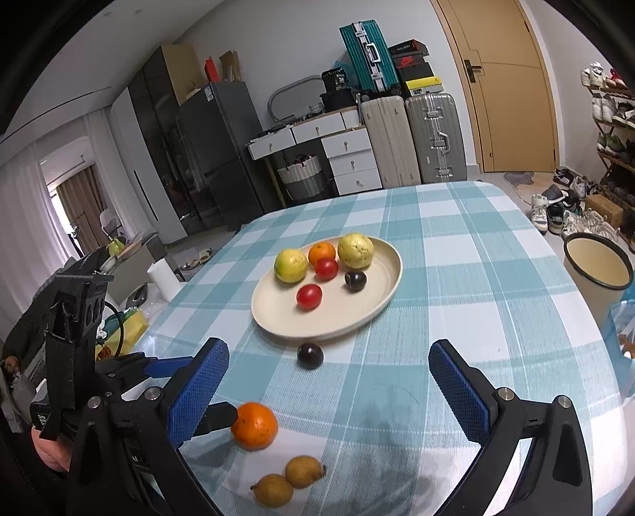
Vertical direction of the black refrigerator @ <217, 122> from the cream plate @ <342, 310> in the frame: up
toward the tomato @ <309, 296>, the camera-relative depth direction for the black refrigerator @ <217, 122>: closer
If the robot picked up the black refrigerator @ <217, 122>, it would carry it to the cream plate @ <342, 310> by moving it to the right in the frame.
